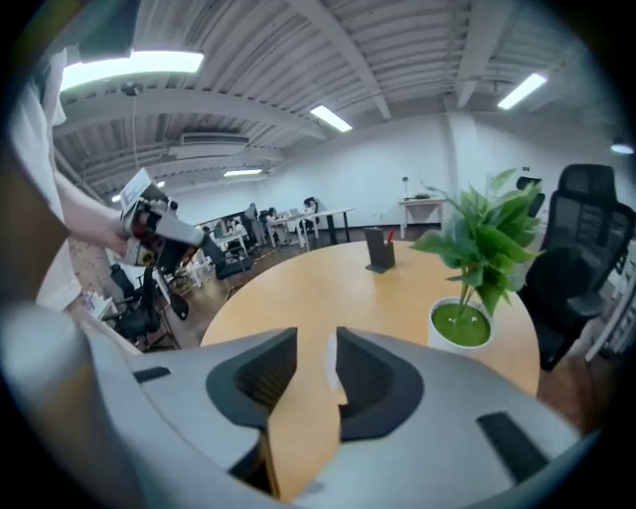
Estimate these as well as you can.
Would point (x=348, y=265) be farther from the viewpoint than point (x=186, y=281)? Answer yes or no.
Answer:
no
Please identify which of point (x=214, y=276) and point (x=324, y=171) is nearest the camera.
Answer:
point (x=214, y=276)
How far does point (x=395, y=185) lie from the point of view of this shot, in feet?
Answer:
10.7ft
